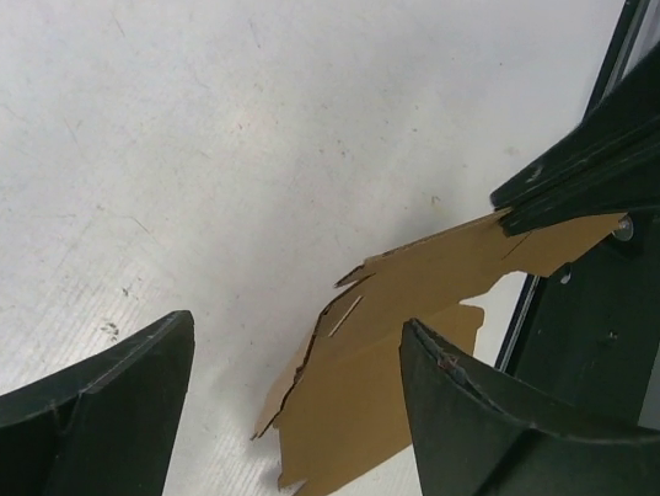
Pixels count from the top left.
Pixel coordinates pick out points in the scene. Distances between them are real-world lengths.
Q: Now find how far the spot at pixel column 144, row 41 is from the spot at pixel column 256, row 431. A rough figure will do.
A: 28 cm
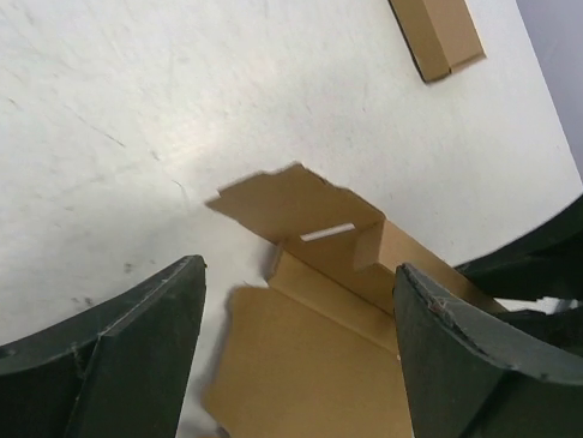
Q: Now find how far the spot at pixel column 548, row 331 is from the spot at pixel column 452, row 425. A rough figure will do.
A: 15 cm
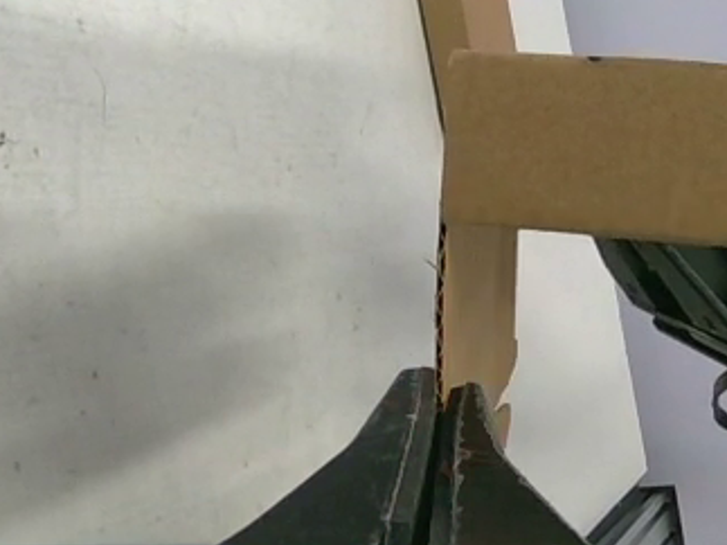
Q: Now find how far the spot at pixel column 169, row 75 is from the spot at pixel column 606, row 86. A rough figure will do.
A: 26 cm
